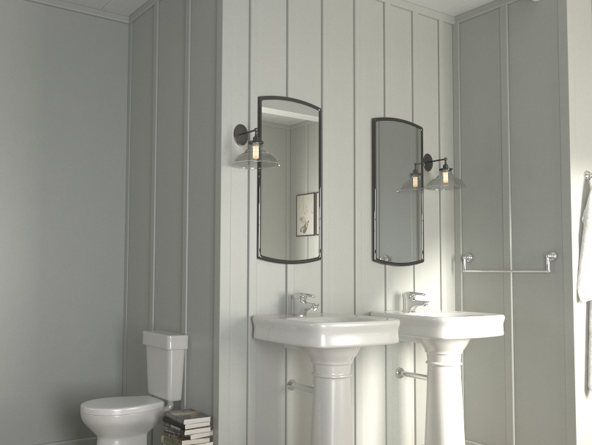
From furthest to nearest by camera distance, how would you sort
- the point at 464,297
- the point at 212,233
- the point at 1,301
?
the point at 464,297 → the point at 1,301 → the point at 212,233

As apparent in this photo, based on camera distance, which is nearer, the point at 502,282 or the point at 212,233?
the point at 212,233

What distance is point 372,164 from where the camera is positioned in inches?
151

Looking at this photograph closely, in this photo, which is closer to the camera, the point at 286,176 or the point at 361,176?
the point at 286,176

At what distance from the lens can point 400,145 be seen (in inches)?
156

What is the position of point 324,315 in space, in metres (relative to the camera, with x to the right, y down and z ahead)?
(0.15, 0.49, 3.39)

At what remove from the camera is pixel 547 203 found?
379cm

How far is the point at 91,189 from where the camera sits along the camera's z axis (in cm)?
396

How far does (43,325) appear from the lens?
3.72 metres

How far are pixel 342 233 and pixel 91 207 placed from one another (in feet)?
5.15

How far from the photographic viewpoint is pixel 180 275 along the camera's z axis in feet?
11.4

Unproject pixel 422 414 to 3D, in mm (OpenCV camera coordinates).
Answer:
(753, 1157, 3966)

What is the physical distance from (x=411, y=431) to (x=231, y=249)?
1656 mm

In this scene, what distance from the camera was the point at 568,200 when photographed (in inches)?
145

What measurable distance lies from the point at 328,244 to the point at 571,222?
1.31 meters

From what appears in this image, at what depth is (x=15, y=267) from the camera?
3636 millimetres

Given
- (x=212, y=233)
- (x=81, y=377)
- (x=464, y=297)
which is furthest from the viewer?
(x=464, y=297)

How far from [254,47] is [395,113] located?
1.05 m

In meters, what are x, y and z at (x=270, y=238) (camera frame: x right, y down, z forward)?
(-0.13, 0.08, 3.32)

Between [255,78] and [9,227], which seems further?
[9,227]

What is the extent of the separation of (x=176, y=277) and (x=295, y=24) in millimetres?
1521

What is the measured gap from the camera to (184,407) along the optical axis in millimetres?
3349

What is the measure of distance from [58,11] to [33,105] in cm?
62
